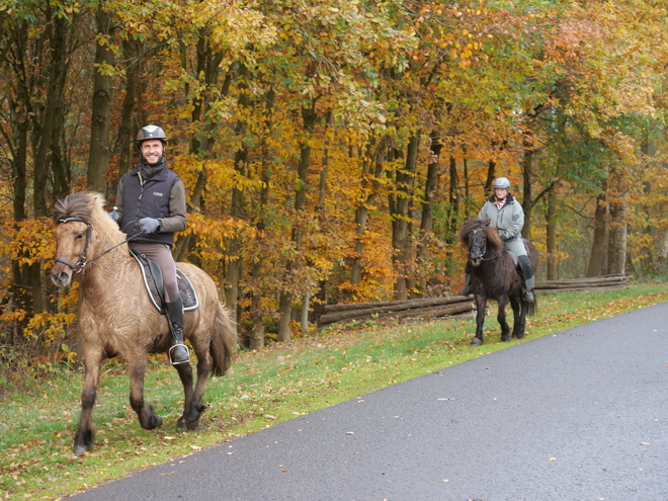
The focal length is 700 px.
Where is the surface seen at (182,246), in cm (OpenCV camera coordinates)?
(-386, -10, 1792)

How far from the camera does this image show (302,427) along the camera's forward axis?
747cm

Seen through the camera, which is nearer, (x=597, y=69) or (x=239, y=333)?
(x=597, y=69)

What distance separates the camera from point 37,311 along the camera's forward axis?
59.7 ft

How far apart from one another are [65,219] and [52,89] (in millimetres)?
13999

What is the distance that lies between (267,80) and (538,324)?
8.71 meters

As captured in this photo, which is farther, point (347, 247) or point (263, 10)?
point (347, 247)

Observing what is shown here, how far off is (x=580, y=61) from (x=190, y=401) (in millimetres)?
17141

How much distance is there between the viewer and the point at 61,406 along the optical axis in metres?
10.6

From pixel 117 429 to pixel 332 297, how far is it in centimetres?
2336

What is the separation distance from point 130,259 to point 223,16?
5773mm

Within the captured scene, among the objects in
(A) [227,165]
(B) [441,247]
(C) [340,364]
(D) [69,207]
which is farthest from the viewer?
(B) [441,247]

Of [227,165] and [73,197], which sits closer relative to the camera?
[73,197]

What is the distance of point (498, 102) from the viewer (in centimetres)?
2117

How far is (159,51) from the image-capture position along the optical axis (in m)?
20.1

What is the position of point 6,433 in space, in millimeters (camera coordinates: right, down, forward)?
(-3826, 2140, 8203)

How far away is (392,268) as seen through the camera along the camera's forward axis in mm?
26406

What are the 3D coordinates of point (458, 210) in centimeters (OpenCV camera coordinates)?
(664, -215, 3728)

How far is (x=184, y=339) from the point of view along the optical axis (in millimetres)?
7879

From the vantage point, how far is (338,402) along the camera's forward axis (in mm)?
8922

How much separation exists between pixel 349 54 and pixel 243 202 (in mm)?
9446

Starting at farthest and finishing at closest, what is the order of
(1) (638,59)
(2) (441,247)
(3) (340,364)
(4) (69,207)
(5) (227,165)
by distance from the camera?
(2) (441,247) → (1) (638,59) → (5) (227,165) → (3) (340,364) → (4) (69,207)

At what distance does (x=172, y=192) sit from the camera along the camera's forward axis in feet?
24.7
